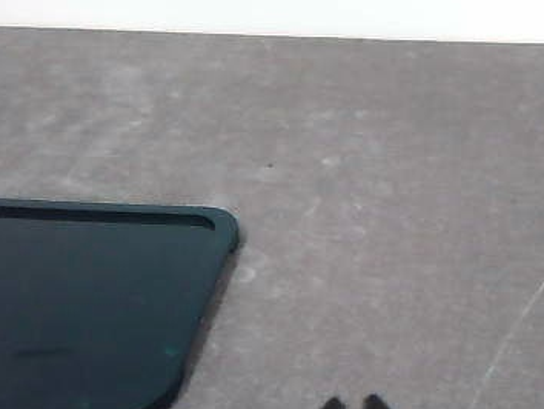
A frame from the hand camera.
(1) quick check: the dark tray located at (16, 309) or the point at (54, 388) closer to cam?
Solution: the point at (54, 388)
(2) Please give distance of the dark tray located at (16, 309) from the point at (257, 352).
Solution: 118 mm
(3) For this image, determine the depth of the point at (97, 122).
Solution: 538 mm
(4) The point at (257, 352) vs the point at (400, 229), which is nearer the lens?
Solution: the point at (257, 352)
